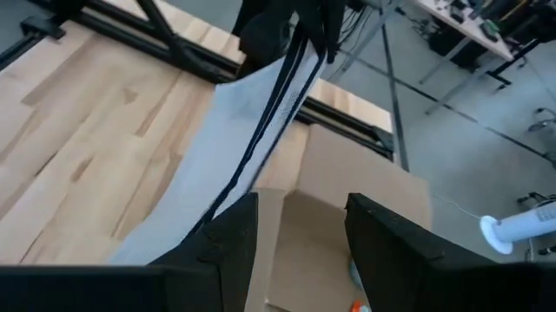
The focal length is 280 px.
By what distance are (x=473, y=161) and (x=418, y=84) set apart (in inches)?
36.74

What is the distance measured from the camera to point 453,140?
104.52 inches

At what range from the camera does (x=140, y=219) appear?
39.7 centimetres

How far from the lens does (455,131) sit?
2.760 meters

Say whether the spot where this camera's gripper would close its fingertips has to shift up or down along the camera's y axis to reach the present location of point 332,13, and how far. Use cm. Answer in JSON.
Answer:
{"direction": "up", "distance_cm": 12.1}

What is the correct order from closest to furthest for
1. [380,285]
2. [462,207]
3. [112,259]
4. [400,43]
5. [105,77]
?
[380,285] < [112,259] < [105,77] < [462,207] < [400,43]

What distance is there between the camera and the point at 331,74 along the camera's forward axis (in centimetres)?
238.8

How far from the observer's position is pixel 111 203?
392 mm

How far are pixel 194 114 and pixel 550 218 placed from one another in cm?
238.2

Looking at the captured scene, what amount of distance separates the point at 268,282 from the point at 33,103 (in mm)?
432

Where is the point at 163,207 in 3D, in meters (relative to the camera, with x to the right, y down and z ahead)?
(-0.161, 0.073, 0.403)

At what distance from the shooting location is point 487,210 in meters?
2.288

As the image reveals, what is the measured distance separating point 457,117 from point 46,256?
342.8 cm

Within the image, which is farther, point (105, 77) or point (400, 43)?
point (400, 43)

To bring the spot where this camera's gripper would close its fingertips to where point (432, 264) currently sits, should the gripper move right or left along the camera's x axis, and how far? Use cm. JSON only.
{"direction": "right", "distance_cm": 2.1}

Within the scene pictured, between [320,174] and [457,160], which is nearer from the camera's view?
[320,174]

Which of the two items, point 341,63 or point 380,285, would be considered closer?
point 380,285

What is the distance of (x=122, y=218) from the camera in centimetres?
38.8

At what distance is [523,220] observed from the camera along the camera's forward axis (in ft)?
6.451

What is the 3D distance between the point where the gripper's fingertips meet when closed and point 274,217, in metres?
0.255

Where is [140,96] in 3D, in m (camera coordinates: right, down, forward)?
(-0.242, -0.108, 0.501)

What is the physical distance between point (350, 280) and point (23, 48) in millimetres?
664

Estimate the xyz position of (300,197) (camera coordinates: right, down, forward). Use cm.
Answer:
(3.4, 5.8, 40.5)

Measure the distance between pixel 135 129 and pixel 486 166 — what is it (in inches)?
123.09

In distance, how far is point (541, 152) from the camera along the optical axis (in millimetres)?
3188

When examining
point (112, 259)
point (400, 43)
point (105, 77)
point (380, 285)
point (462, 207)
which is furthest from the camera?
point (400, 43)

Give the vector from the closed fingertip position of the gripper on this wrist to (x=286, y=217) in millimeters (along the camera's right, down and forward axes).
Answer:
(6, 81, 351)
